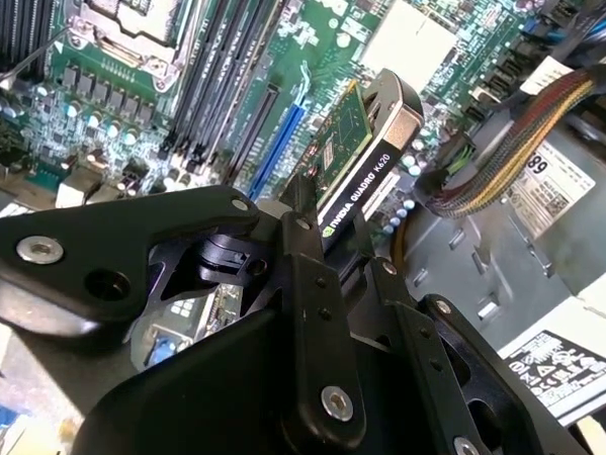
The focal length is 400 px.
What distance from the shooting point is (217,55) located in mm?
251

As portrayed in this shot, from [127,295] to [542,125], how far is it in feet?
0.678

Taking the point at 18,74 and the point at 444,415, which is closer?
the point at 444,415

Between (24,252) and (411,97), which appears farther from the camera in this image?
(411,97)

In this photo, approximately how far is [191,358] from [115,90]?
0.821 ft

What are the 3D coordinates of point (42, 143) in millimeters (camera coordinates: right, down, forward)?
(-192, -63, 294)

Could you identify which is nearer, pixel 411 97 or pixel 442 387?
pixel 442 387

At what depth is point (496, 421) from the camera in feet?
0.301

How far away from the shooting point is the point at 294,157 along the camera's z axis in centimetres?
29.3

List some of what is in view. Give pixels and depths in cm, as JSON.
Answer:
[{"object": "gpu", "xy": [360, 159], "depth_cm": 12.3}]

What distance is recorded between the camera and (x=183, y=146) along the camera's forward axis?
285 mm

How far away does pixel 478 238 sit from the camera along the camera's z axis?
240 mm

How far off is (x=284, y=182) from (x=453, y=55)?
143mm

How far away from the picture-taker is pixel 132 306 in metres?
0.065

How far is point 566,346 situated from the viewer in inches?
7.28

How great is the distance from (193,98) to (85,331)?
235 mm

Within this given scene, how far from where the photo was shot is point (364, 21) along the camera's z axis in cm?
23.9

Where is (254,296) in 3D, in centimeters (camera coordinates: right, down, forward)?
(-1.4, 1.9, 11.3)
